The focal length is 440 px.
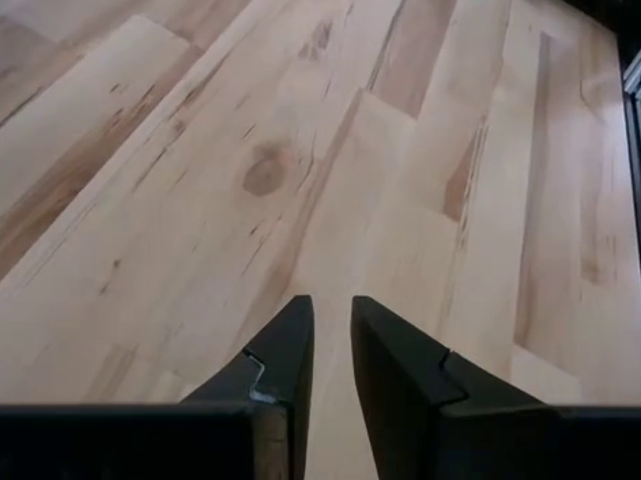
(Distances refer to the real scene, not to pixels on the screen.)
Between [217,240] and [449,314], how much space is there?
124 millimetres

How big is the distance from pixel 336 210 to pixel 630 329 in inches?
7.85

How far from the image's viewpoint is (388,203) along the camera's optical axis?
0.823 ft

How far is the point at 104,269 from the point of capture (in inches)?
6.87

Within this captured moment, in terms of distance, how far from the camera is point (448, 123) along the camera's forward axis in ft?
1.007

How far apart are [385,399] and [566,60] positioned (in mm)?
453

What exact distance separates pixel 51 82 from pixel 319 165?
140 millimetres

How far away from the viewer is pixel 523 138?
1.093ft

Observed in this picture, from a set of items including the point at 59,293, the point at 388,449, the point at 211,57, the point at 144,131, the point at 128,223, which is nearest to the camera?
the point at 388,449

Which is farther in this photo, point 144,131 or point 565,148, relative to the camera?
point 565,148

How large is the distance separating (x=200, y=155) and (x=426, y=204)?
13.1cm

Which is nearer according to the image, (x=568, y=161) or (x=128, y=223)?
(x=128, y=223)

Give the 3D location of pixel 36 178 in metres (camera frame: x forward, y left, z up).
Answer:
(0.181, 0.121, 0.026)

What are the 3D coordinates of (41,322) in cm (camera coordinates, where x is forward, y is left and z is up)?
(15.7, 10.3, -3.1)

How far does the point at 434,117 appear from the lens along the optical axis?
0.304m

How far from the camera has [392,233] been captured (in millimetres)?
241

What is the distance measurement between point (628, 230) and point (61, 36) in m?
0.384

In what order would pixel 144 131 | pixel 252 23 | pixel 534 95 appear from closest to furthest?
pixel 144 131 → pixel 252 23 → pixel 534 95

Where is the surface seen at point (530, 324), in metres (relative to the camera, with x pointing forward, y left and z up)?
(0.247, -0.115, -0.047)

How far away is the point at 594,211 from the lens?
0.321m

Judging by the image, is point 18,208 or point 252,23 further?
point 252,23

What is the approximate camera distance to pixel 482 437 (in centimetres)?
4.9

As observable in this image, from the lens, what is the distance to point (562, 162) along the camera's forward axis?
0.336m
